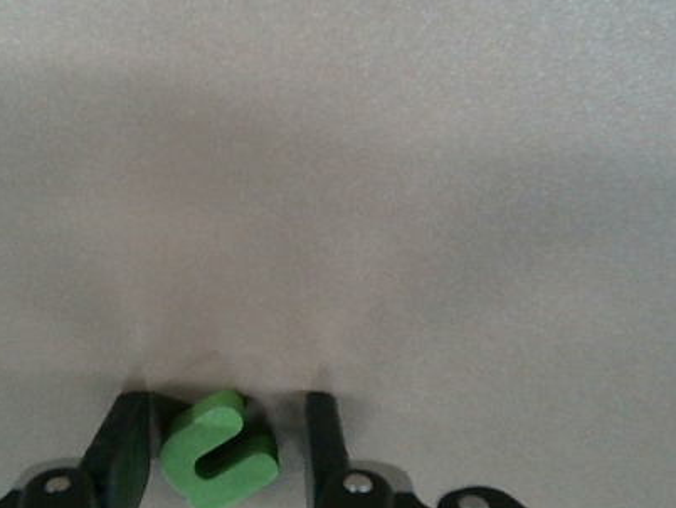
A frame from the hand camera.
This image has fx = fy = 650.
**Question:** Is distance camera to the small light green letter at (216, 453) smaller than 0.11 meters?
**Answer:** No

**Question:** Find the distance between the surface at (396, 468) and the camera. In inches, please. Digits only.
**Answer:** 6.1

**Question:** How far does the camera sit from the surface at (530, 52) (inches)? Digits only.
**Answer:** 5.5

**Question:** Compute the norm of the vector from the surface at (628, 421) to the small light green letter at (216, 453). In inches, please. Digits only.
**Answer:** 3.9

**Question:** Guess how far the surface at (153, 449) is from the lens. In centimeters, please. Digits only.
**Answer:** 15.8

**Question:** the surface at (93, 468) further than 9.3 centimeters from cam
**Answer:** Yes

